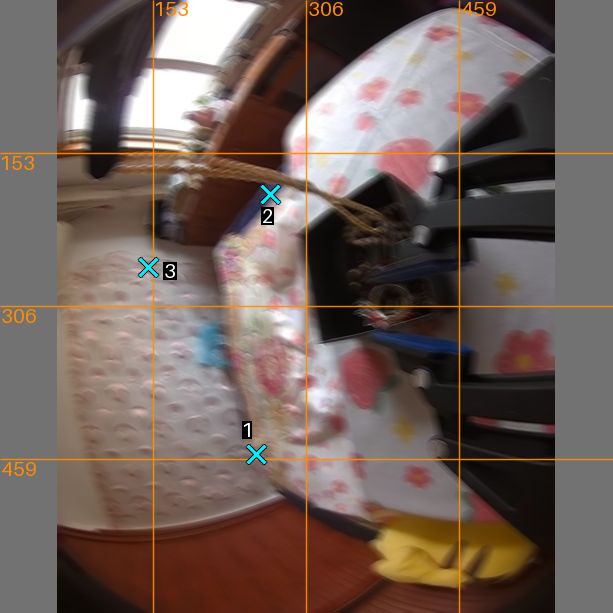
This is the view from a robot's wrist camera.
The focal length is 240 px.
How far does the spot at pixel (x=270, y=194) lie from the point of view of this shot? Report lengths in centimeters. 99.5 cm
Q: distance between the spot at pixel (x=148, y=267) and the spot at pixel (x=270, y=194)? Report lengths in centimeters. 142.7 cm
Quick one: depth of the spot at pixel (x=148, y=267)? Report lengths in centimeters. 165.2 cm
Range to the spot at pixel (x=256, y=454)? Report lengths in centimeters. 109.9 cm
